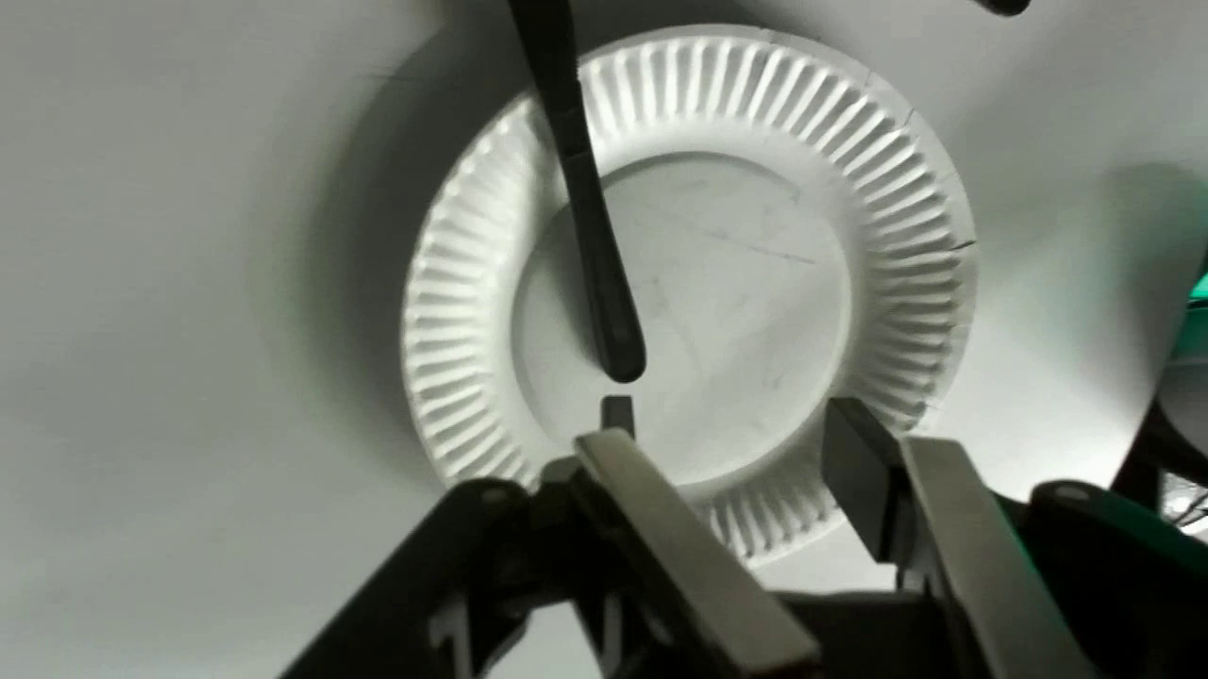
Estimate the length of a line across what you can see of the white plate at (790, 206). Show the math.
True size: about 21.3 cm
Edges: (430, 209), (961, 348)
Size in pixels = sqrt((961 - 430)^2 + (348 - 209)^2) = 549 px
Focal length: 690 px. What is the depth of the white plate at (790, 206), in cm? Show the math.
Depth = focal length * true size / size in pixels = 690 * 21.3 / 549 = 26.8 cm
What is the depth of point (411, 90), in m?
0.236
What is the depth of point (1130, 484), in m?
0.345
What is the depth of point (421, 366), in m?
0.248
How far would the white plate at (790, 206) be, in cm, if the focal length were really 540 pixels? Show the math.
Depth = focal length * true size / size in pixels = 540 * 21.3 / 549 = 21.0 cm
